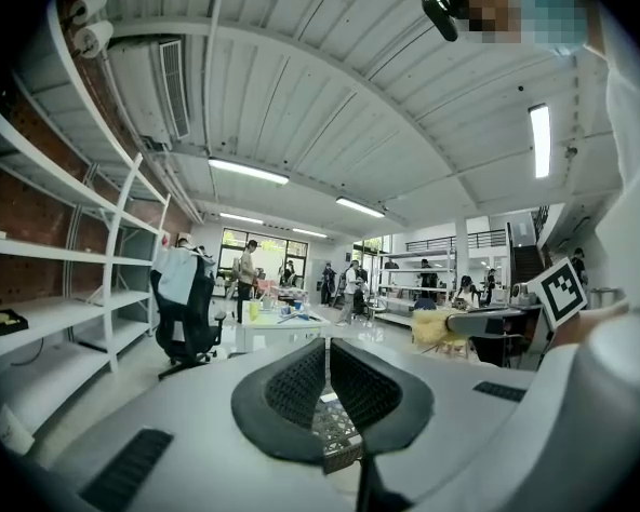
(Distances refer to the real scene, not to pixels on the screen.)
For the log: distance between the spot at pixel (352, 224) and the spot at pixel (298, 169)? About 2.8 m apart.
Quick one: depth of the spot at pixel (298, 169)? It's roughly 2.7 m from the lens.
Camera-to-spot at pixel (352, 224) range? Estimated at 5.0 m.
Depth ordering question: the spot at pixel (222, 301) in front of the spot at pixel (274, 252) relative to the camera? Yes
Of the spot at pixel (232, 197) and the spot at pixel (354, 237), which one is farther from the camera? It's the spot at pixel (354, 237).
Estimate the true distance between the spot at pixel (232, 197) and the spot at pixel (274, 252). About 2.3 m, straight-line.
